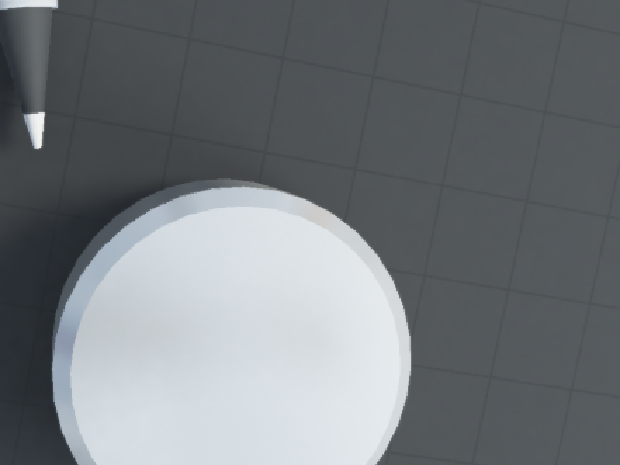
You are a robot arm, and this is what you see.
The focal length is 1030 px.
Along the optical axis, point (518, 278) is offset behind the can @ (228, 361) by 5.3 cm.
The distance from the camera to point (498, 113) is 28.2 cm.
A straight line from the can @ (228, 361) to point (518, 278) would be 9.4 cm long.
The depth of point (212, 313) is 23.4 cm.
